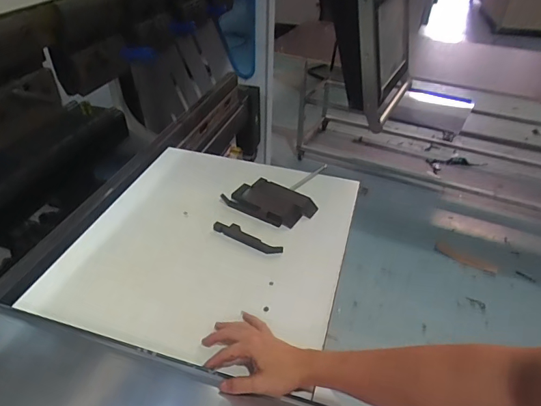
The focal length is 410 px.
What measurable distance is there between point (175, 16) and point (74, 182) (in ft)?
1.985

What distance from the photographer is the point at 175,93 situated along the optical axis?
1895 millimetres

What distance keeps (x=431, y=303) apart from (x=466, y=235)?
20.09 inches

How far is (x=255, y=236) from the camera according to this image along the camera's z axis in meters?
0.792

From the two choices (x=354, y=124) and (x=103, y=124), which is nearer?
(x=103, y=124)

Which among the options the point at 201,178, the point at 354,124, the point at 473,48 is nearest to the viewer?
the point at 201,178

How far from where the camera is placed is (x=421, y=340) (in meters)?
1.741

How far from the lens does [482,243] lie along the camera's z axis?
2062 mm

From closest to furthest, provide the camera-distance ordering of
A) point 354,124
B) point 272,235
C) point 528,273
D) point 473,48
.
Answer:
point 272,235 < point 528,273 < point 473,48 < point 354,124

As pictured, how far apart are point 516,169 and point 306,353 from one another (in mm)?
2424

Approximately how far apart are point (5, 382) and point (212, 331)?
0.956 feet

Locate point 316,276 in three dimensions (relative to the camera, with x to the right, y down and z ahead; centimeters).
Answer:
(8.3, 13.1, 73.4)

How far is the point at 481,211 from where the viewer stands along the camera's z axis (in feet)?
7.236

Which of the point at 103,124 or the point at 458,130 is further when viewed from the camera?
the point at 458,130

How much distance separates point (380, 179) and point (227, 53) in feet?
4.114

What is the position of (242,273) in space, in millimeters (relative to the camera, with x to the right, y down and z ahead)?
(-49, 125, 723)

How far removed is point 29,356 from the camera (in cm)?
59.9

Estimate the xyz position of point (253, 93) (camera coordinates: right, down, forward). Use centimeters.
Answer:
(-7.2, -45.4, 170.0)

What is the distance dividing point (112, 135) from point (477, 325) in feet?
5.363

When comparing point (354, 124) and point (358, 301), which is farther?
point (354, 124)

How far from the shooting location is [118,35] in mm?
839

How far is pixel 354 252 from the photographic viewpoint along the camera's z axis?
6.765 ft

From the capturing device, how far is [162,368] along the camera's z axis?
58.9 cm
